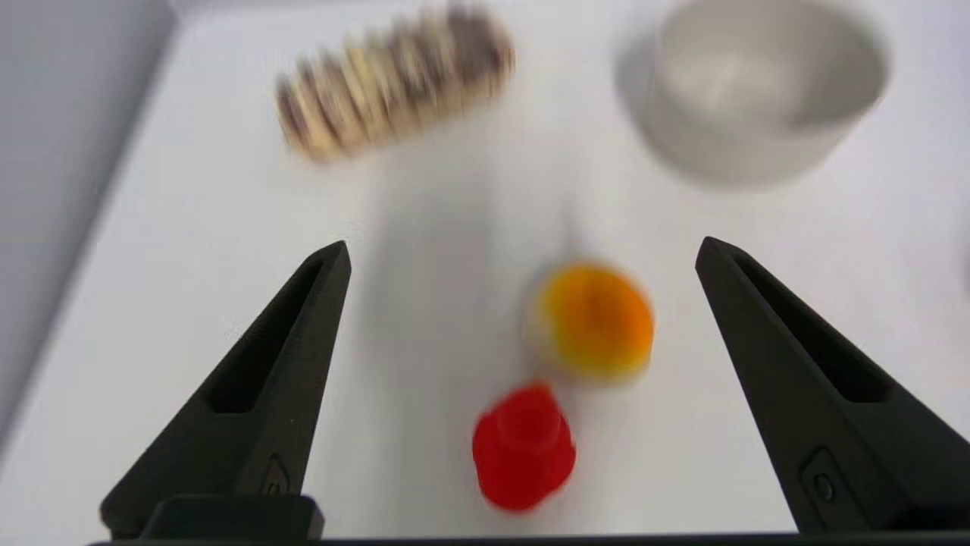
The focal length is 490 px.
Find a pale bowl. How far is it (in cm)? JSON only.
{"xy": [765, 91], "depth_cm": 30.5}
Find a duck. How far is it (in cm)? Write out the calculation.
Position in the image: (523, 447)
Edge pixels: (497, 403), (545, 499)
Apparent size = √((545 − 497)² + (499 − 403)²) = 107 px
True size ≈ 4.5 cm
Depth = focal length × true size ÷ apparent size = 490 × 4.5 ÷ 107 = 20.6 cm
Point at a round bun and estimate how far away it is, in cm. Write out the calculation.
Position in the image: (594, 322)
Edge pixels: (567, 374), (617, 272)
Apparent size = √((617 − 567)² + (374 − 272)²) = 114 px
True size ≈ 5.2 cm
Depth = focal length × true size ÷ apparent size = 490 × 5.2 ÷ 114 = 22.4 cm
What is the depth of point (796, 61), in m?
0.290
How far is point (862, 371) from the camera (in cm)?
8.2
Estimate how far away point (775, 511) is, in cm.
21.0
